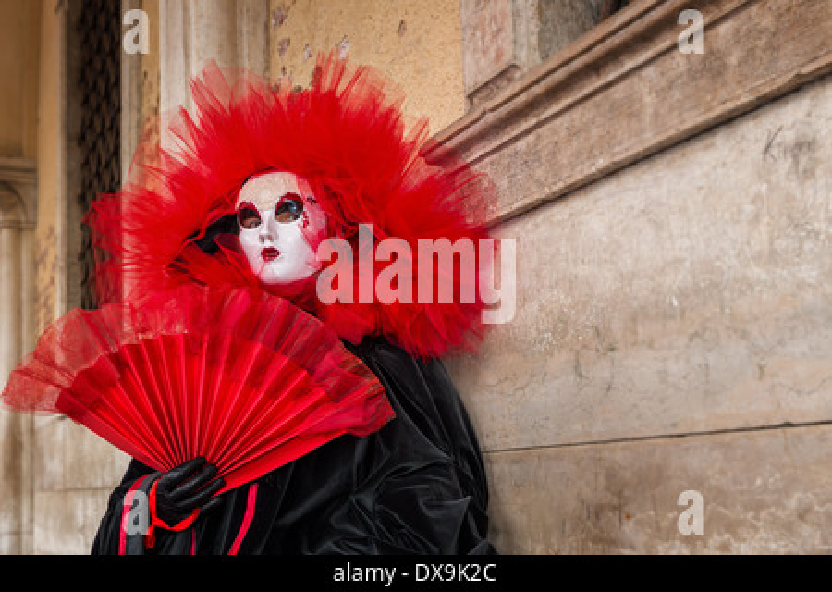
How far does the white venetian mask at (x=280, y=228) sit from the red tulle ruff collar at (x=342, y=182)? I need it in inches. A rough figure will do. Roughly 6 in.
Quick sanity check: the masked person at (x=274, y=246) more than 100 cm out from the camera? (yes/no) Yes.
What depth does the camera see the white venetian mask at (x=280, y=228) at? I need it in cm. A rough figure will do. Roughly 260 cm.
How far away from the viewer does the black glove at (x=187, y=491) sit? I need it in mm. Roughly 2390 mm.
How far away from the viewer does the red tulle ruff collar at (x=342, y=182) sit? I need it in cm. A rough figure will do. Roughly 261 cm.
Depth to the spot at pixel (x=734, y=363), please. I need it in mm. Roughly 2103 mm.
